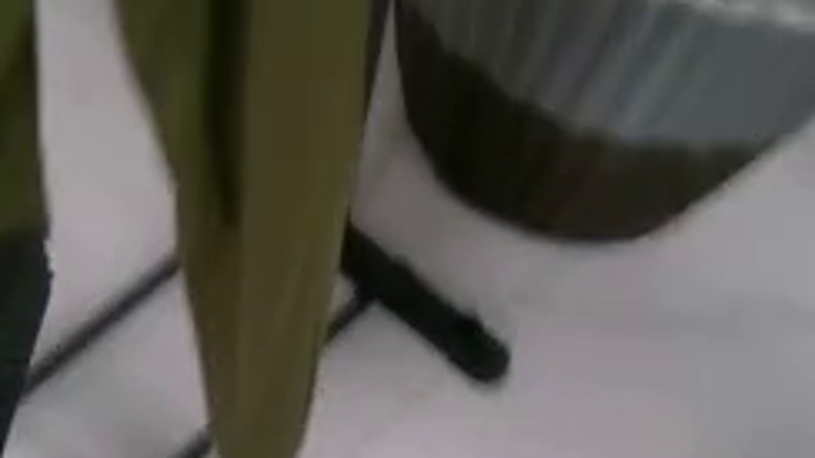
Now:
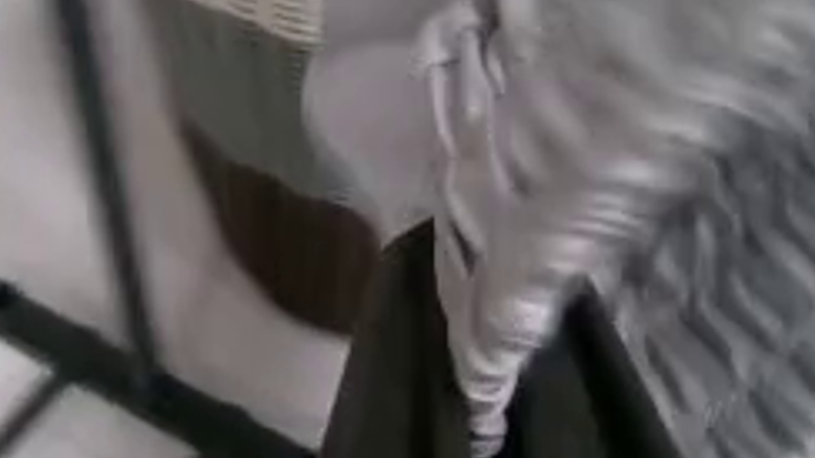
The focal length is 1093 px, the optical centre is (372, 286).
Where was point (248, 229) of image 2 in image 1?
[442, 111]
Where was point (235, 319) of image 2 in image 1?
[407, 187]
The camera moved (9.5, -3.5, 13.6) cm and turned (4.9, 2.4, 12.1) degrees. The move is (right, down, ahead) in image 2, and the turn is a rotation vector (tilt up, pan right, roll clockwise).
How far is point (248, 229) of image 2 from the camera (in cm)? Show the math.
In image 1: (442, 111)
Lens distortion: small
With the camera's turn undone = (442, 111) rotated by (-4.9, -2.4, -12.1) degrees = (368, 199)
Shift in x = 368 - 248 = 120 px
Pixels from centre = 368 - 372 = -4 px
Depth = (focal length * move right - pixels from centre * move ahead) / shift = (1093 * 9.5 - (-4) * 13.6) / 120 = (10383.5 - (-54.4)) / 120 = 10437.9 / 120 = 87.0 cm
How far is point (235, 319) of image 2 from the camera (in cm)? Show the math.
In image 1: (407, 187)
Lens distortion: small
With the camera's turn undone = (407, 187) rotated by (-4.9, -2.4, -12.1) degrees = (350, 280)
Shift in x = 350 - 235 = 115 px
Pixels from centre = 350 - 372 = -22 px
Depth = (focal length * move right - pixels from centre * move ahead) / shift = (1093 * 9.5 - (-22) * 13.6) / 115 = (10383.5 - (-299.2)) / 115 = 10682.7 / 115 = 92.9 cm
